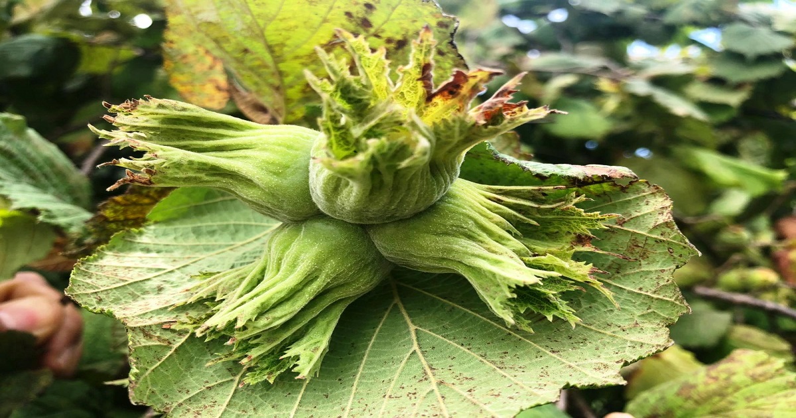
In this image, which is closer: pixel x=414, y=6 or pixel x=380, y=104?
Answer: pixel x=380, y=104
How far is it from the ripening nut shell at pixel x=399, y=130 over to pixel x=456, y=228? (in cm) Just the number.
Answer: 2.5
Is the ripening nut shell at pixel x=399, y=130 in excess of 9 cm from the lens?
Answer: yes
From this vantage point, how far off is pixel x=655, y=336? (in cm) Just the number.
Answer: 14.3
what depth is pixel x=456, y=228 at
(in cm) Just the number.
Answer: 13.7
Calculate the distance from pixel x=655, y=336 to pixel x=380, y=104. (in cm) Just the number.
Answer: 7.5
